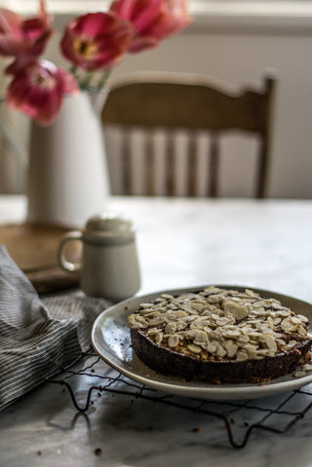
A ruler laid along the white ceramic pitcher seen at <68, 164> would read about 22.2cm.
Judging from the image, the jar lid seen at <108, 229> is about 6.6cm long.
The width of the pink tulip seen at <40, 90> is 8.9cm.
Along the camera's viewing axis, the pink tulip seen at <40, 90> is 124.2cm out.
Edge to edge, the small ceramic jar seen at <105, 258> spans 9.9cm.
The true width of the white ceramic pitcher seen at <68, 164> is 13.2cm.
